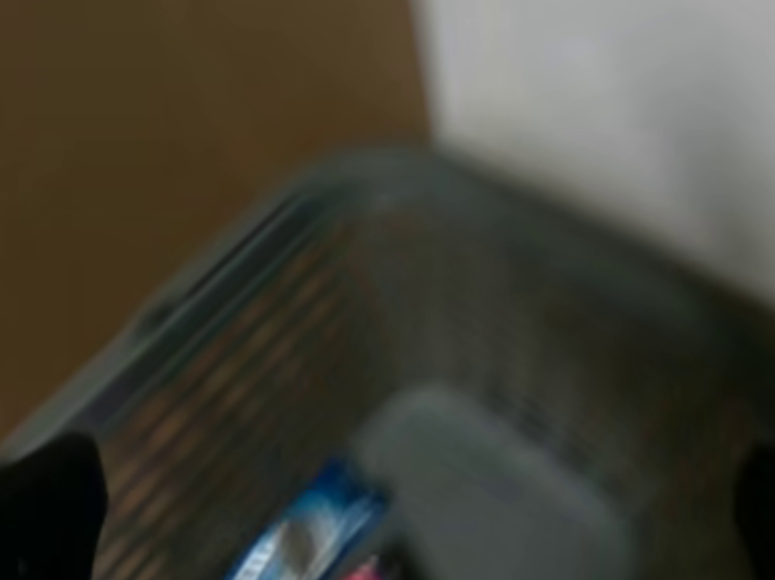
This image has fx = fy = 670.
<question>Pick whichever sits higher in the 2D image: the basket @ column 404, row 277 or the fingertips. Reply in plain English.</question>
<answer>In the 2D image, the basket @ column 404, row 277 appears higher than the fingertips.</answer>
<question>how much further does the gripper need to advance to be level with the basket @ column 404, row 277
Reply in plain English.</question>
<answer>13.0 in forward.</answer>
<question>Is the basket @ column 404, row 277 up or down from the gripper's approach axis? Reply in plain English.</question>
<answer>Move the gripper down.</answer>
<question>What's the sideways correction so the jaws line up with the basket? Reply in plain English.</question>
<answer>From here, 0.3 in left.</answer>
